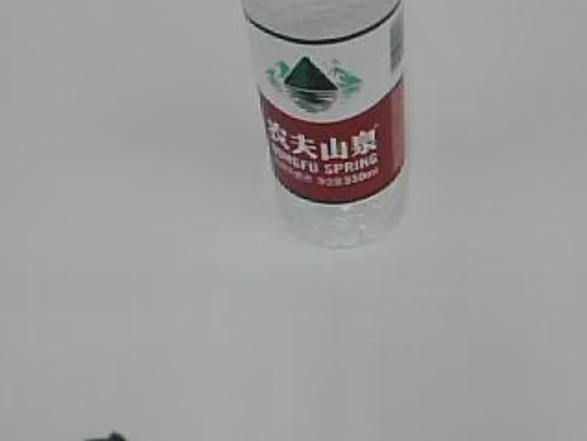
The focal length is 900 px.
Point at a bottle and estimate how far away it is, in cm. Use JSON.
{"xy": [323, 52], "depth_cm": 33.9}
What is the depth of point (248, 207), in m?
0.450
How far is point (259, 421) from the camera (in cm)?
37.5
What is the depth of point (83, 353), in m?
0.401
